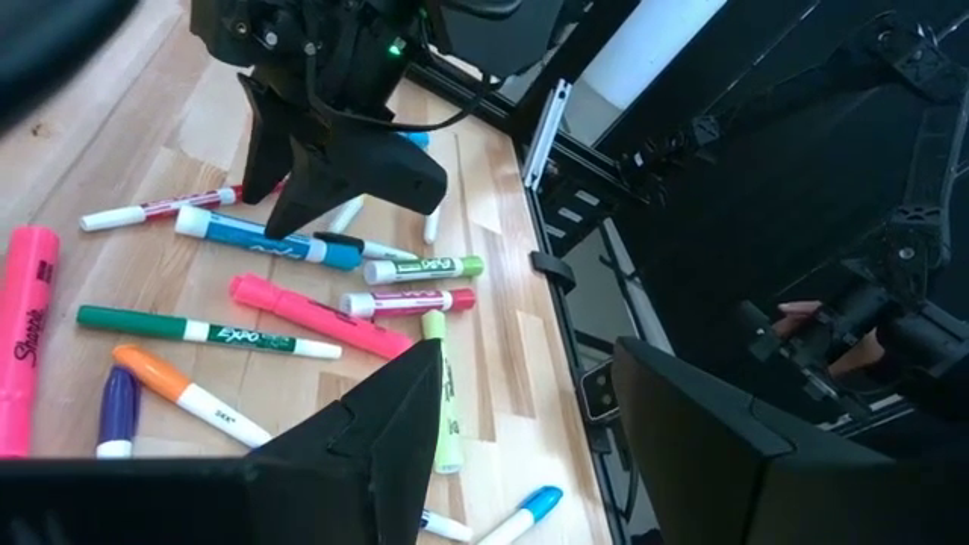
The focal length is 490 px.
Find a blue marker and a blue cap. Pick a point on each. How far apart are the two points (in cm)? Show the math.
Blue marker: at (200, 224), depth ≈ 30.4 cm
Blue cap: at (123, 388), depth ≈ 23.0 cm
Offset in the image plane ≈ 8.6 cm
Depth offset = 30.4 − 23.0 = 7.4 cm
Distance = √(offset in the image plane² + depth offset²) = √(8.6² + 7.4²) = 11.3 cm
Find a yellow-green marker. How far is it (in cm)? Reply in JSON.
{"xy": [448, 456], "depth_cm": 30.7}
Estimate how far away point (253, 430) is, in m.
0.26
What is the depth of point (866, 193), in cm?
180.8
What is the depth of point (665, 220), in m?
2.58
